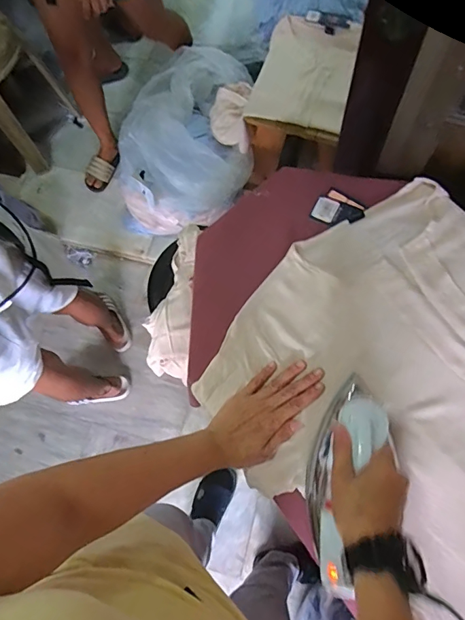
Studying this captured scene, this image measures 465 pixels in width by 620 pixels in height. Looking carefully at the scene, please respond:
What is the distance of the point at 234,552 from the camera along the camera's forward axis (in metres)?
1.245

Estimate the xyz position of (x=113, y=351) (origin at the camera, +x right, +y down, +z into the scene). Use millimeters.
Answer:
(-421, 148, 1496)

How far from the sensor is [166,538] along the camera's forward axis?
0.492 m

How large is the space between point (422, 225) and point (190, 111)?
3.147 feet

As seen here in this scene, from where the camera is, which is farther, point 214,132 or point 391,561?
point 214,132

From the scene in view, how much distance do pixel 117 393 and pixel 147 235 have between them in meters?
0.576

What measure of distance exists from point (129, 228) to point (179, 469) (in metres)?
1.229

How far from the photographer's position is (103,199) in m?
1.620

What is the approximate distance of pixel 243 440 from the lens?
0.549 meters

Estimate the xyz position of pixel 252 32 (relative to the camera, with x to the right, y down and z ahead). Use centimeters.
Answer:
(6.5, -89.8, 136.3)

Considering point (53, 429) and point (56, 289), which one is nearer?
point (56, 289)

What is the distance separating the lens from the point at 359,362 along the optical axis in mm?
578

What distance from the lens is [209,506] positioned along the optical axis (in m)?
1.280

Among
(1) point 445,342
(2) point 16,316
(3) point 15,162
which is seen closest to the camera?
(1) point 445,342

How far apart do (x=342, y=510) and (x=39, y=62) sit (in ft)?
5.825

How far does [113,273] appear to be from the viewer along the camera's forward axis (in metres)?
1.558

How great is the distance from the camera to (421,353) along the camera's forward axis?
0.562 meters

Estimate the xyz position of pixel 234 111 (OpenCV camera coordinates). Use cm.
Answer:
(0.7, -61.1, 129.7)

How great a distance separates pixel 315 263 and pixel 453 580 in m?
0.425

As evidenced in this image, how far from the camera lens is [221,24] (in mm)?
1306

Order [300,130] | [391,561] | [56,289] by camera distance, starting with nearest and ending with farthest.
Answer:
[391,561]
[56,289]
[300,130]

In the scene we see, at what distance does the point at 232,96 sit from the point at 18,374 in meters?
1.001

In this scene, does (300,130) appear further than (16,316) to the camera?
Yes
